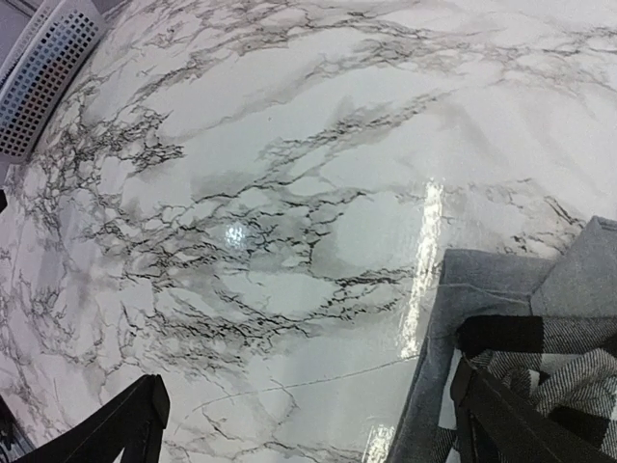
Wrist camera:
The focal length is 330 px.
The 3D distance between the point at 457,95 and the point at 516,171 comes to 5.9 cm.
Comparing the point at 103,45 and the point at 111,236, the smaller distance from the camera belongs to the point at 111,236.
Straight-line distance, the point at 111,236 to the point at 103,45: 35.1 cm.
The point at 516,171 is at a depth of 15.5 cm.
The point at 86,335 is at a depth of 25.8 cm.
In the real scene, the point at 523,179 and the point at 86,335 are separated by 36.3 cm, point to point.
